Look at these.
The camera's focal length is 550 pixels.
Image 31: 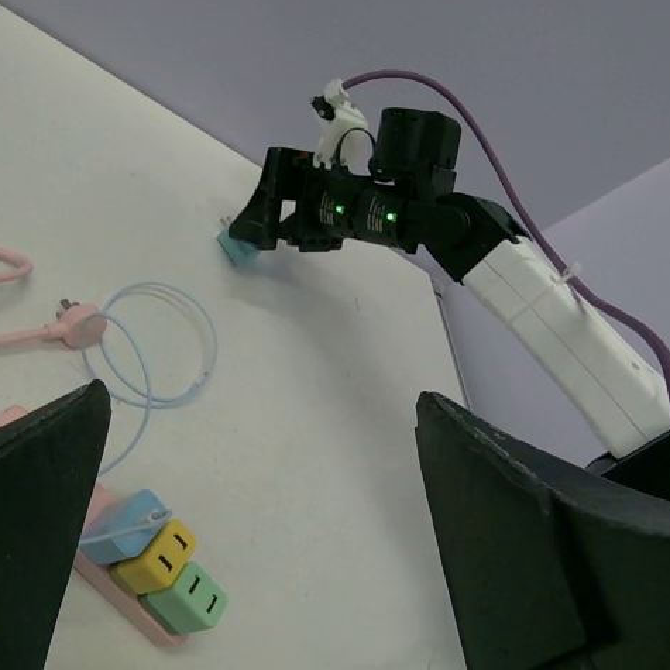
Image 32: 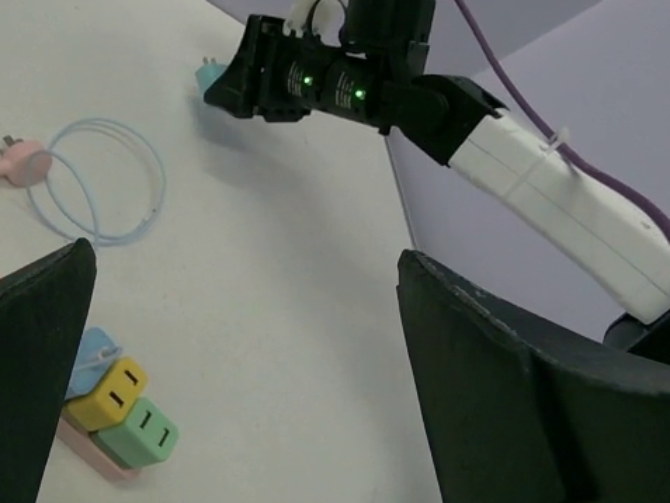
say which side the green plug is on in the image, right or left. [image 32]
Left
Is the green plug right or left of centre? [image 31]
Left
